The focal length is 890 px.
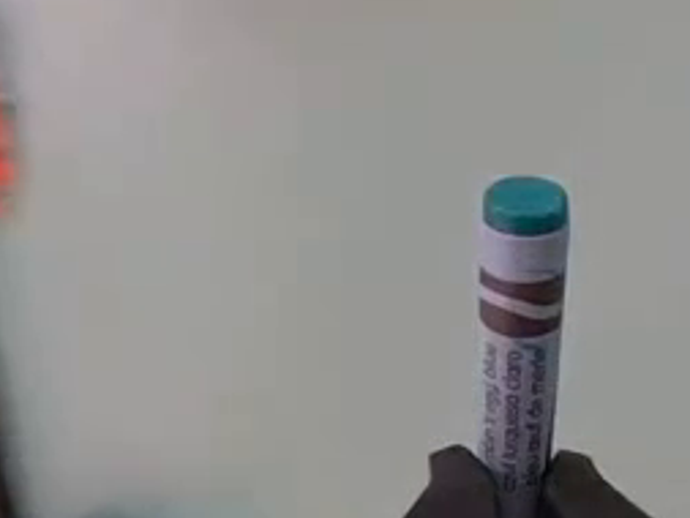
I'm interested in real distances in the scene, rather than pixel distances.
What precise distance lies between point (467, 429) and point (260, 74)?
5.26 inches

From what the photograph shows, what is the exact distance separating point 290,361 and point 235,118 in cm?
8.4

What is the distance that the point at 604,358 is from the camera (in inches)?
8.67

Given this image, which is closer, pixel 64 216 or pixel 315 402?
pixel 315 402

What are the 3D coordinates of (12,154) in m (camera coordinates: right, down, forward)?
(-0.147, -0.046, 0.417)

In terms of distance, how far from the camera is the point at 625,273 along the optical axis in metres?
0.215

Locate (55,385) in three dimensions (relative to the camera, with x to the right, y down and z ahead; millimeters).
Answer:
(-132, 59, 418)

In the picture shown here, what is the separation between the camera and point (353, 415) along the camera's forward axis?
28.5cm

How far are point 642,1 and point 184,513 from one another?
0.861ft

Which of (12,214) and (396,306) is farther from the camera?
(12,214)

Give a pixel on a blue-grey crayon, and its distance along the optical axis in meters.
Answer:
(516, 366), 0.087 meters

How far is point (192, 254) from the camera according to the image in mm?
334

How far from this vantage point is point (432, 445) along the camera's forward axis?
0.866 ft

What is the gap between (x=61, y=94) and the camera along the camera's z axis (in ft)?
1.255

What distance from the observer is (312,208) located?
288mm

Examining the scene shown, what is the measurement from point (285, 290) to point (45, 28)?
16.8 centimetres

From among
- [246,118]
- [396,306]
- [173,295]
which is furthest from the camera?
[173,295]

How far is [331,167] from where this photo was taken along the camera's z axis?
0.919 ft
